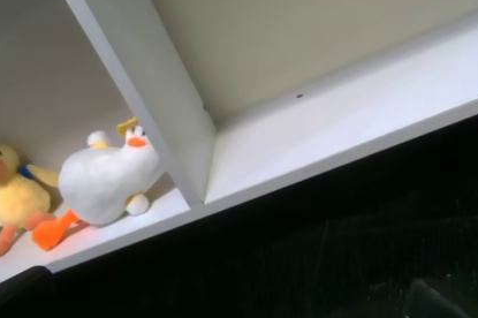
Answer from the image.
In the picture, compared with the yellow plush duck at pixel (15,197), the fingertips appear lower.
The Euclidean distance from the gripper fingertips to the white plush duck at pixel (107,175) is 27.4 cm.
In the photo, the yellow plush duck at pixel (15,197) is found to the left of the gripper.
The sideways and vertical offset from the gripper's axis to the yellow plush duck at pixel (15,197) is 26.5 cm to the left and 17.4 cm down.
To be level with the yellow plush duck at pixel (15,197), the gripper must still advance 29.2 cm.
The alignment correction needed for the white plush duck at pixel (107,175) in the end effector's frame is 12.2 cm to the left and 10.2 cm down.
